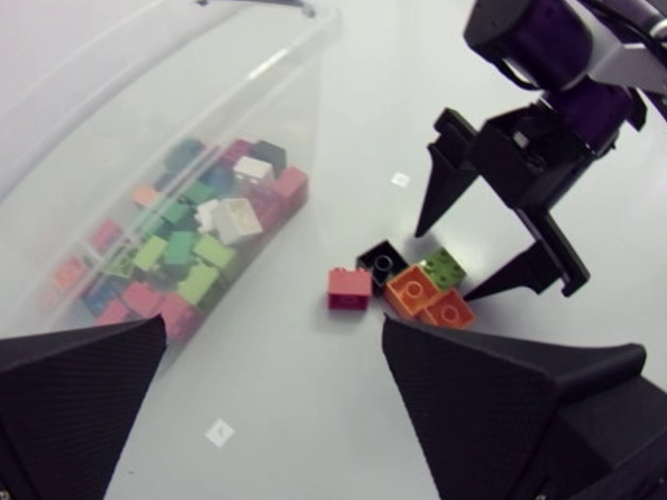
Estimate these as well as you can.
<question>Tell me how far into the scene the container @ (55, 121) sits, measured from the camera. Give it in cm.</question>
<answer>about 20.1cm</answer>
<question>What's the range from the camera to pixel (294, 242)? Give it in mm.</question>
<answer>about 313mm</answer>
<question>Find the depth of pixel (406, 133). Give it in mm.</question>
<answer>about 385mm</answer>
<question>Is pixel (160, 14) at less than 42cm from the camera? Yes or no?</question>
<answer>yes</answer>
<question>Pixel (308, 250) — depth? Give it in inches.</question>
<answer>about 12.2in</answer>
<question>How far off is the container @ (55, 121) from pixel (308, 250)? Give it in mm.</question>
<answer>about 244mm</answer>
